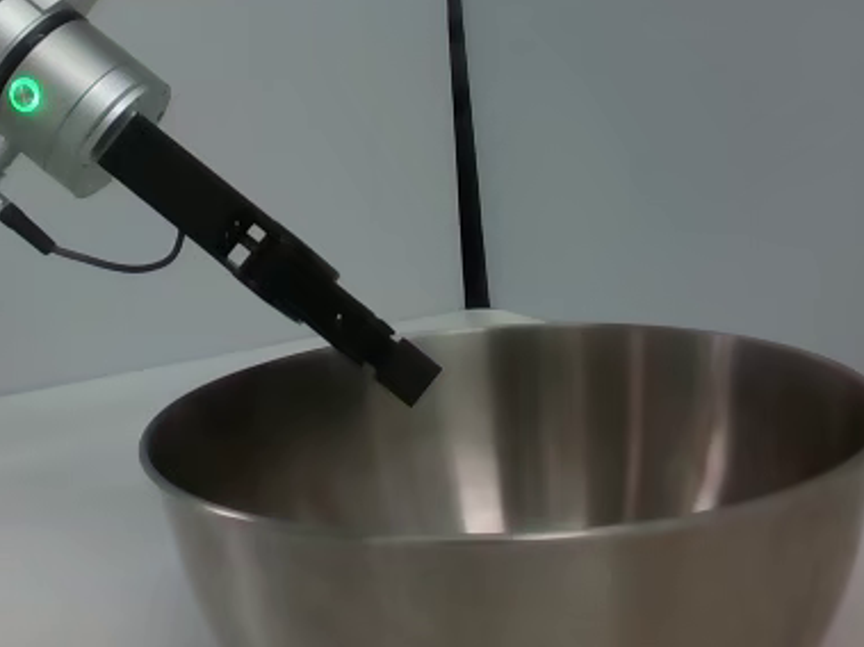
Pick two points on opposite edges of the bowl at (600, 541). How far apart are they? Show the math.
Actual size ≈ 17.6 cm
Edges: (174, 529), (860, 529)
Size in the image = 860 − 174 = 686 px
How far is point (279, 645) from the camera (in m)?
0.352
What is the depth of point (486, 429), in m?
0.507
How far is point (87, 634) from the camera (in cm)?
50.9
